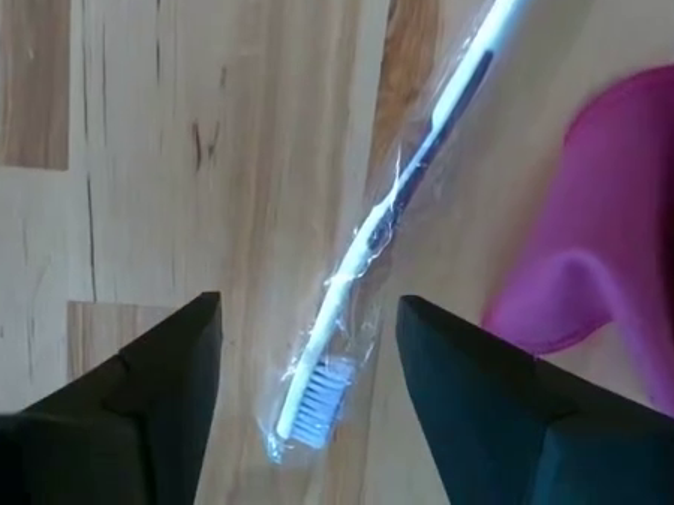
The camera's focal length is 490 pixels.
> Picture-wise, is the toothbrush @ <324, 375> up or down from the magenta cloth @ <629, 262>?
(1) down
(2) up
1
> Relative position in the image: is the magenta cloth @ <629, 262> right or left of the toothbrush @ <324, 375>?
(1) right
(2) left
1
